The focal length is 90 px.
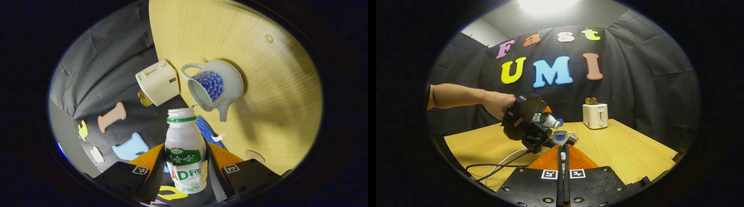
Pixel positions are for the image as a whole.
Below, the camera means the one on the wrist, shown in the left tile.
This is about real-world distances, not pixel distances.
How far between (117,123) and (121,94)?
227 millimetres

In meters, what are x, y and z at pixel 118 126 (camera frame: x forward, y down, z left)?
(0.481, 0.164, 0.440)

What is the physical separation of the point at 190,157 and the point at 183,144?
0.82 inches

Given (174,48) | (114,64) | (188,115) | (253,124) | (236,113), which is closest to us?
(188,115)

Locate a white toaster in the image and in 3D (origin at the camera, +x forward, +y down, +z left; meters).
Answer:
(158,83), at (0.318, -0.090, 0.096)

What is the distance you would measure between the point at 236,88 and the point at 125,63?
60.8cm

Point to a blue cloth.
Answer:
(205, 131)

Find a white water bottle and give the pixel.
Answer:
(184,138)

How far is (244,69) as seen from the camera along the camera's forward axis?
9.9 centimetres

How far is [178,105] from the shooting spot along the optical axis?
1.804 ft

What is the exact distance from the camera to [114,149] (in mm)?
434

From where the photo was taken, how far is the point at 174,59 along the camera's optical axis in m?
0.287

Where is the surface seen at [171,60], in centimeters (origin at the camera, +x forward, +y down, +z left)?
(31.6, -19.2, 4.9)

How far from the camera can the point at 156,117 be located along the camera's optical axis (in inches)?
20.47

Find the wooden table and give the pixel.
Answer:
(273, 95)

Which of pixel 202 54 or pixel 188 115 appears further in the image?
pixel 202 54

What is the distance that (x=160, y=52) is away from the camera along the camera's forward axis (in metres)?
0.389

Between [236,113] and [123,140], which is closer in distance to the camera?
[236,113]

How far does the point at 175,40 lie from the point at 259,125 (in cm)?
30.2

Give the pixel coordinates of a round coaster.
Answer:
(254, 155)

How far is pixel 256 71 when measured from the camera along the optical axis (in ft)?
0.273

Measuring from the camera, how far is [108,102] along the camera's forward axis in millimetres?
515

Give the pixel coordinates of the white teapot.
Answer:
[214, 84]
